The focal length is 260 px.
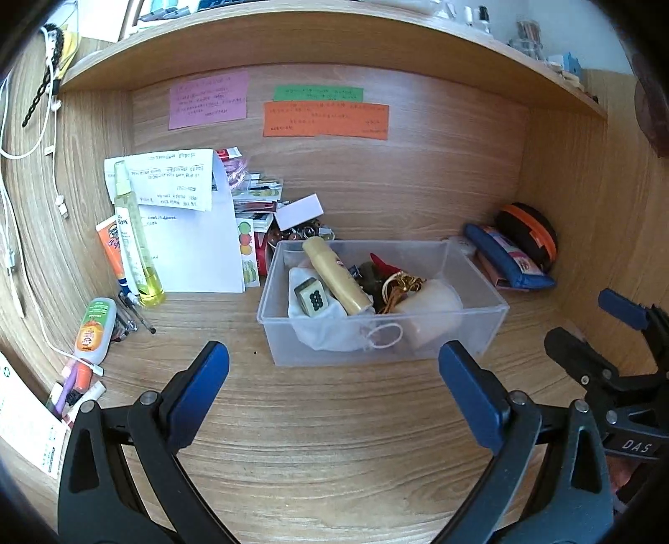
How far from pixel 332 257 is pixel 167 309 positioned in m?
0.256

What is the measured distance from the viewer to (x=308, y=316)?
0.261 meters

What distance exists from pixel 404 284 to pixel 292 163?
0.890 ft

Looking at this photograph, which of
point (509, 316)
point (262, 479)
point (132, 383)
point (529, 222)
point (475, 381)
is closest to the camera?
point (475, 381)

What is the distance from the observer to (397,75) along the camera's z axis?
328mm

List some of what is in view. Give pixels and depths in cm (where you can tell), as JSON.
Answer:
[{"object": "black-orange case", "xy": [529, 232], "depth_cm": 35.7}, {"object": "white jar", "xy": [432, 312]}, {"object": "mahjong tile", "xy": [312, 296], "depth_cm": 25.2}, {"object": "gold chain", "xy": [403, 285]}, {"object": "white mask", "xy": [317, 334], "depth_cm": 22.9}, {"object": "clear plastic bin", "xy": [477, 322]}]

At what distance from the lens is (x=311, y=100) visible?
0.346 meters

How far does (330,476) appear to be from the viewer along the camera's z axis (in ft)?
0.516

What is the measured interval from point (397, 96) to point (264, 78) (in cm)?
22.2

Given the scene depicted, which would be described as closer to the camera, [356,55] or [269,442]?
[269,442]

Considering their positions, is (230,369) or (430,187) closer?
(230,369)

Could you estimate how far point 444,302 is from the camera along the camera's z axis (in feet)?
0.841

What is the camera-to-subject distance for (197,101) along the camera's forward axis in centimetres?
31.6

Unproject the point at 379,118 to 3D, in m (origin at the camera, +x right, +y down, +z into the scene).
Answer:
(0.075, -0.256, 0.372)

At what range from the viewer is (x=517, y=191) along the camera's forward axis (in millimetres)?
444

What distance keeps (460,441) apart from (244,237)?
1.157 ft

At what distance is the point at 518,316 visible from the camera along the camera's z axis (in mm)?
327

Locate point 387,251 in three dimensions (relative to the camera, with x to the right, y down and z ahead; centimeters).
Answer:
(7.5, -2.8, 36.0)
